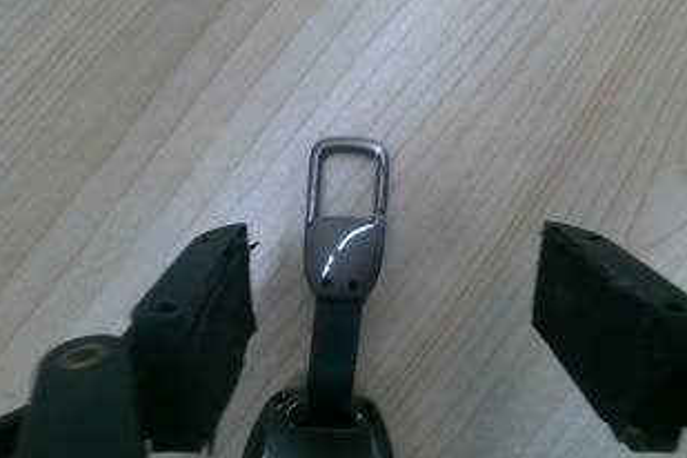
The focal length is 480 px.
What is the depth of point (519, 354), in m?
0.131
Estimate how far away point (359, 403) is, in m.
0.120
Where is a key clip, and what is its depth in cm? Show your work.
Pixel: (343, 245)
Opposite edges: (340, 299), (350, 139)
Apparent size = sqrt((350 - 340)^2 + (299 - 139)^2) = 160 px
Actual size: about 4.3 cm
Distance from the camera = focal length * actual size / apparent size = 480 * 4.3 / 160 = 12.9 cm
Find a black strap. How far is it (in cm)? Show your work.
Pixel: (334, 347)
Opposite edges: (326, 426), (339, 300)
Apparent size = sqrt((339 - 326)^2 + (426 - 300)^2) = 127 px
Actual size: about 3.1 cm
Distance from the camera = focal length * actual size / apparent size = 480 * 3.1 / 127 = 11.7 cm
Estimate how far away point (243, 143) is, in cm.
13.3
